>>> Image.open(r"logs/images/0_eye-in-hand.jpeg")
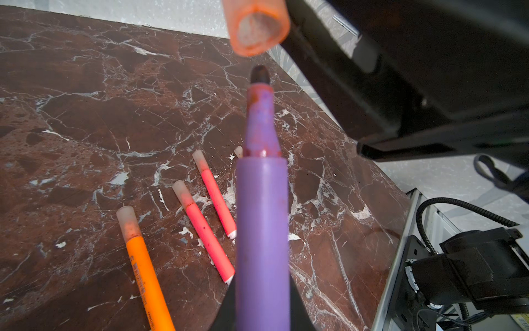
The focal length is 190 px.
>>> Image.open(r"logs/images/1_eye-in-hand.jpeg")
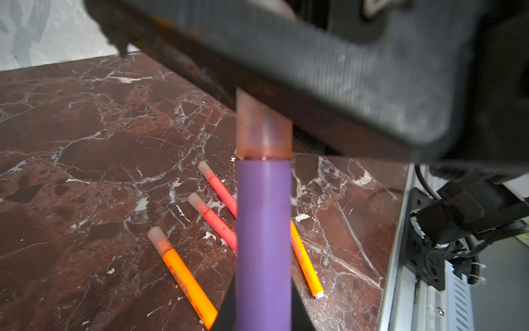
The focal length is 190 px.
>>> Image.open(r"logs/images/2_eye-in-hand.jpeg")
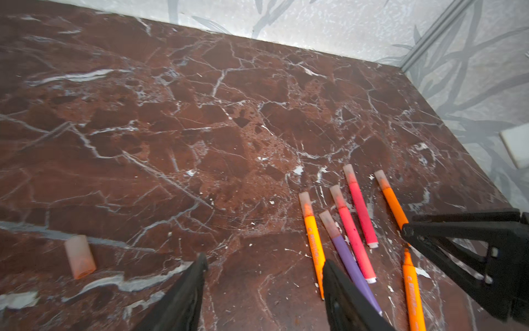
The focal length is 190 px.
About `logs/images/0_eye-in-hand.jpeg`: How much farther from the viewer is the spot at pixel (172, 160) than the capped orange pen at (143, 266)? ~9.2 cm
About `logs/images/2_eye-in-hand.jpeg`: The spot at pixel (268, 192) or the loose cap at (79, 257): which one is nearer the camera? The loose cap at (79, 257)
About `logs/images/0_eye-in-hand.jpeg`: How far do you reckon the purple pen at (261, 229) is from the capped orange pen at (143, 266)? ~18.7 cm
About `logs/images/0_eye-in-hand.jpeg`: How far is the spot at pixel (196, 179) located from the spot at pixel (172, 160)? ~4.4 cm
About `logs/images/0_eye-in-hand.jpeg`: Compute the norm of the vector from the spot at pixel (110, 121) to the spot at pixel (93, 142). ~4.0 cm
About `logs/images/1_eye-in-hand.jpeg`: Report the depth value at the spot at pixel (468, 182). ~27.1 cm
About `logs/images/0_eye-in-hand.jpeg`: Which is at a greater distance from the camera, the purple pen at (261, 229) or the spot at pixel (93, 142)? The spot at pixel (93, 142)
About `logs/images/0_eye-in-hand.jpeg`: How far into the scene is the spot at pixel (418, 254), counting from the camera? ~37.1 cm
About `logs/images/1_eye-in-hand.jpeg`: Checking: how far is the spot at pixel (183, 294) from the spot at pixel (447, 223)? ~41.0 cm
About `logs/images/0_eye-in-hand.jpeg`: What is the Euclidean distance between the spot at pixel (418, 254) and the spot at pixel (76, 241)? ~53.6 cm
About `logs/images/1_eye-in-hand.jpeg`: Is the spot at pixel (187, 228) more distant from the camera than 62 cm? No
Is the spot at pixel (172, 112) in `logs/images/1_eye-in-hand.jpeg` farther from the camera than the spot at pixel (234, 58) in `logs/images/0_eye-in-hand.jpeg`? No
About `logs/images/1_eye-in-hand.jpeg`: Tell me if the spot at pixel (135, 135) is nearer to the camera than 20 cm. No
